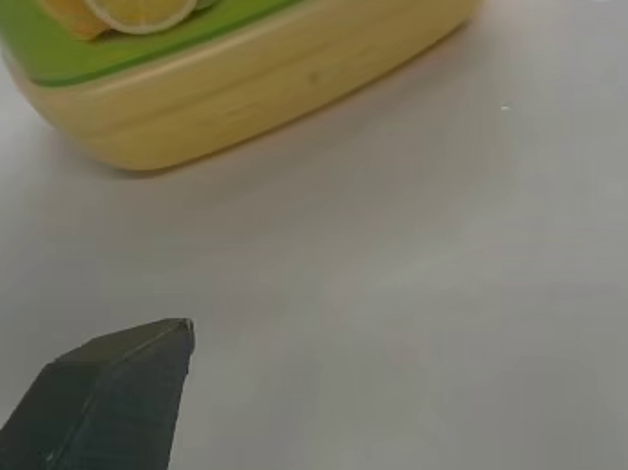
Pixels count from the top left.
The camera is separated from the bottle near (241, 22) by 18.8 centimeters.
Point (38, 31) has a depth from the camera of 17.8 centimeters.
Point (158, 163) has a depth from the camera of 21.4 centimeters.
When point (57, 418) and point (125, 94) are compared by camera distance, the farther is point (125, 94).
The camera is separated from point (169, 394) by 9.0 centimeters.
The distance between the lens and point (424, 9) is 21.0 centimeters.
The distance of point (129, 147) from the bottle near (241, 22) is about 4.7 centimeters.
